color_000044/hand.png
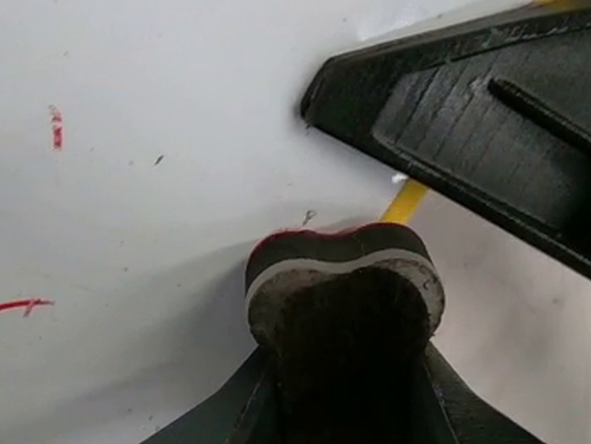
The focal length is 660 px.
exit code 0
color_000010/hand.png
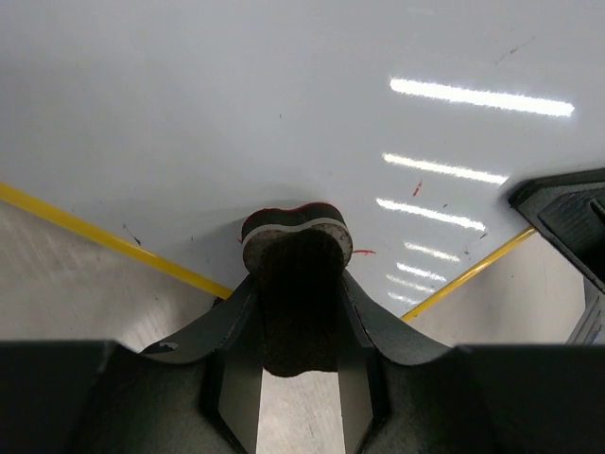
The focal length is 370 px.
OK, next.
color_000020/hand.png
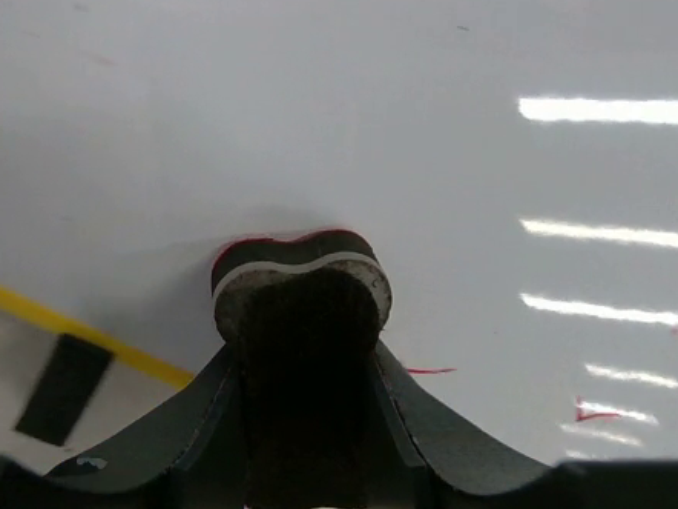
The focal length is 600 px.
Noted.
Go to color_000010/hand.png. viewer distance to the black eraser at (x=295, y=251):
128 millimetres
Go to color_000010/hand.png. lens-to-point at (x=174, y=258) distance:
132 millimetres
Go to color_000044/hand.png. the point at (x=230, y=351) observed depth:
135 millimetres
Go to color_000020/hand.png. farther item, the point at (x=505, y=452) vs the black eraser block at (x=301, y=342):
The black eraser block at (x=301, y=342)
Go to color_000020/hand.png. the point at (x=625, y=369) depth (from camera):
172 millimetres
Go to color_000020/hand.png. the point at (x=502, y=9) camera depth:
122 millimetres
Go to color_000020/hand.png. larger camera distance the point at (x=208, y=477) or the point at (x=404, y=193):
The point at (x=404, y=193)
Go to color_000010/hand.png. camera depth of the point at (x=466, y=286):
330 millimetres
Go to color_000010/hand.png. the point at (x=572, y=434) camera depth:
30 millimetres
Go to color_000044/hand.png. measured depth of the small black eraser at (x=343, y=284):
124 millimetres
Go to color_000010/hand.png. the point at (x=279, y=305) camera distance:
134 millimetres
